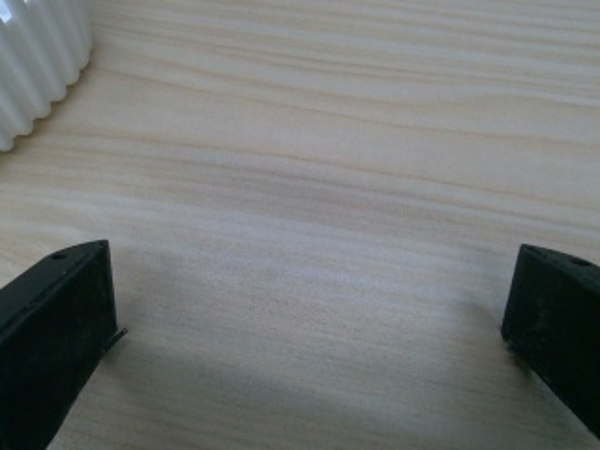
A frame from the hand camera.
> Is it pixel (x=147, y=287) or pixel (x=494, y=44) that's farther from the camera?
Pixel (x=494, y=44)
> I need the actual distance from pixel (x=381, y=197) to pixel (x=147, y=287), not the on-screen one. Measure in mm.
~95 mm
> I'm wondering how far pixel (x=216, y=186) is from pixel (x=338, y=387). Measure in mm.
~88 mm
